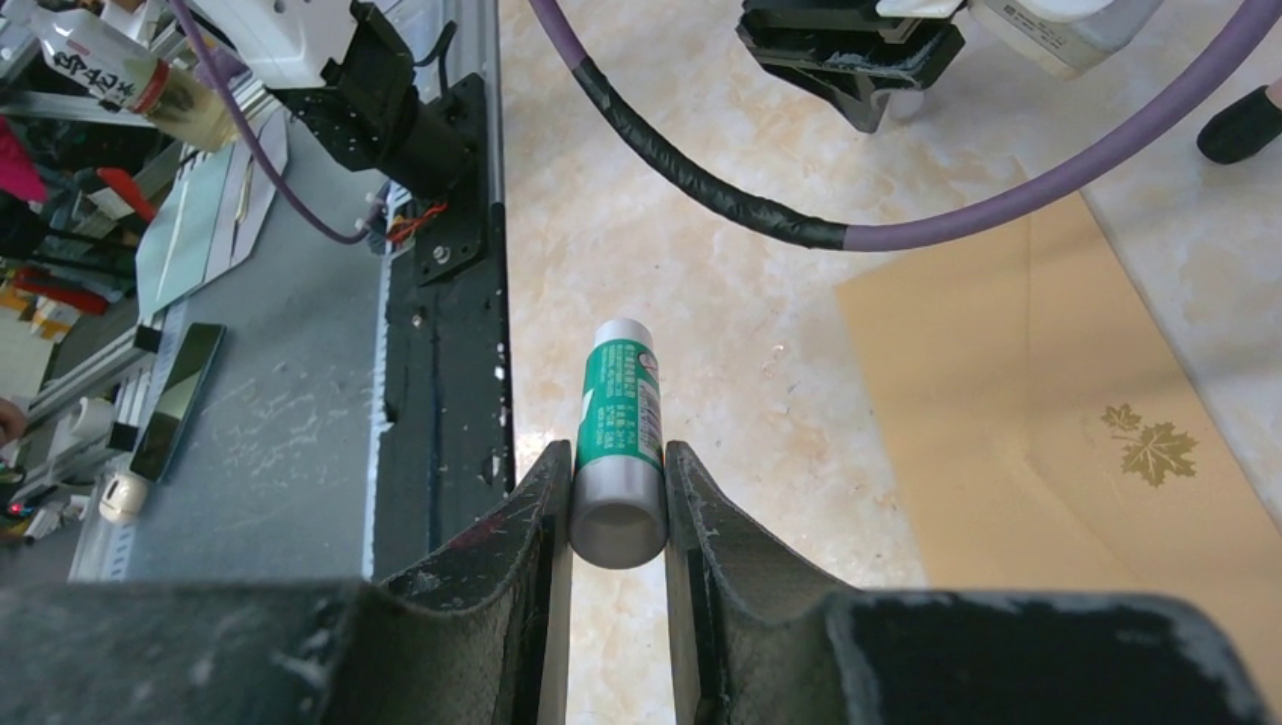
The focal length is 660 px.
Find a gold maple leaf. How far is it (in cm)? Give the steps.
Location: (1155, 459)
Endpoints: (1159, 425), (1159, 485)
Size in pixels = 485 - 425 = 60 px
True size ~ 2.2 cm
Distance from the camera = focal length * true size / size in pixels = 660 * 2.2 / 60 = 24.2 cm
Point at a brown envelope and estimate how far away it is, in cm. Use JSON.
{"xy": [1075, 490], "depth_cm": 24.4}
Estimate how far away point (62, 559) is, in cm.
69.6
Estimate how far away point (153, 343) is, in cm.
73.1
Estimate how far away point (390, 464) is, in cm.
45.4
